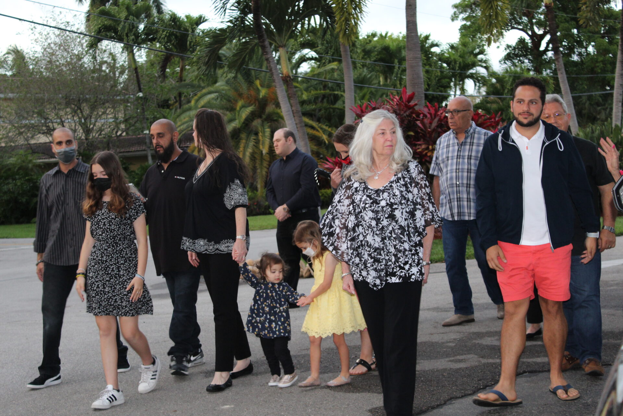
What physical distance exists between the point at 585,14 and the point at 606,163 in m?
18.7

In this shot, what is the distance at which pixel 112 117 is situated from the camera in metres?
33.4

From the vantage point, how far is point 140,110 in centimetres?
3403

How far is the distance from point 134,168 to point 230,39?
1028 inches

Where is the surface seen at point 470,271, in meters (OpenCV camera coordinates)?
(2.53, 1.02, 9.96)

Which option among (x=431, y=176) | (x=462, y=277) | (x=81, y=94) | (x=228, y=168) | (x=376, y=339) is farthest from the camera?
(x=81, y=94)

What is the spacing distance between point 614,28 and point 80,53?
3270cm

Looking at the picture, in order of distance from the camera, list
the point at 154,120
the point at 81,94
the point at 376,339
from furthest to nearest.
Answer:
the point at 154,120 → the point at 81,94 → the point at 376,339

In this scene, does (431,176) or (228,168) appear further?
(431,176)

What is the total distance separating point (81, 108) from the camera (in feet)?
105

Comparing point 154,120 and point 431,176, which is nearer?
point 431,176

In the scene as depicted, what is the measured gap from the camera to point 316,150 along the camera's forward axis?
99.8 ft

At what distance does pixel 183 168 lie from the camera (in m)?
5.66

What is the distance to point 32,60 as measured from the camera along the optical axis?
3144 centimetres

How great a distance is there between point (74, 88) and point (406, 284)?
30700 mm

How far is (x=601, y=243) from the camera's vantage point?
4.70m

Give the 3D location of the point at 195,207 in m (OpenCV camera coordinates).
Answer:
(-0.94, 0.00, 5.04)

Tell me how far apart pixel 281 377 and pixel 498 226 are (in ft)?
6.89

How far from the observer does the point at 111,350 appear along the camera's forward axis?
4770 millimetres

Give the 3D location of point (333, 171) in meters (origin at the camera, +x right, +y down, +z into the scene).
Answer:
(0.22, -0.36, 6.15)

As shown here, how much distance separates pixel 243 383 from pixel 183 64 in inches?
1435

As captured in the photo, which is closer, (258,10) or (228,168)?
(228,168)

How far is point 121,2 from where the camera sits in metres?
36.6
